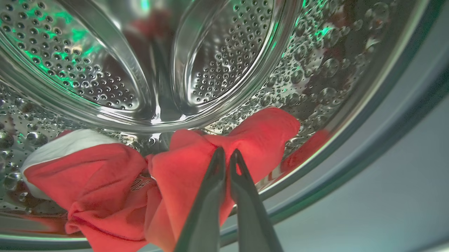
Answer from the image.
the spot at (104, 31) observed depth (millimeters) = 238
